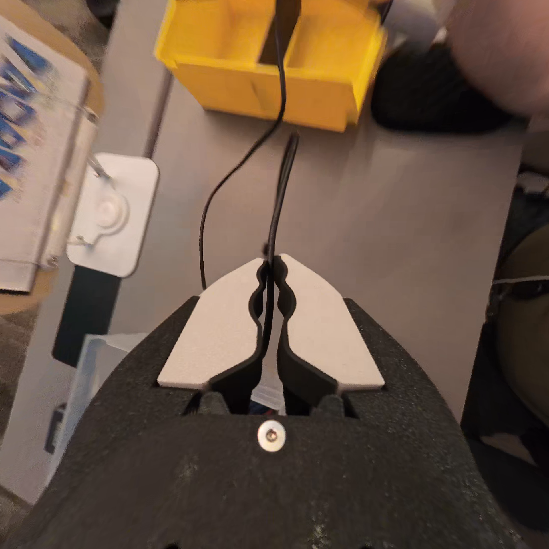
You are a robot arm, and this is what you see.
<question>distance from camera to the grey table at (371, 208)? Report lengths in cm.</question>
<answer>around 34.8 cm</answer>
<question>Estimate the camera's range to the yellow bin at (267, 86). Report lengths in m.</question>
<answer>around 0.313 m</answer>
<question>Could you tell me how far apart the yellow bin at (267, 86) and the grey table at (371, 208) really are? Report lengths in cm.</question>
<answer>around 22.3 cm</answer>
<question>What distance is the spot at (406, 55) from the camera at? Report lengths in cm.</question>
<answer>around 33.2 cm</answer>
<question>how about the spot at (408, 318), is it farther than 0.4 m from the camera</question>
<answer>no</answer>
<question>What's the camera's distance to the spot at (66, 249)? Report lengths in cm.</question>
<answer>around 46.8 cm</answer>
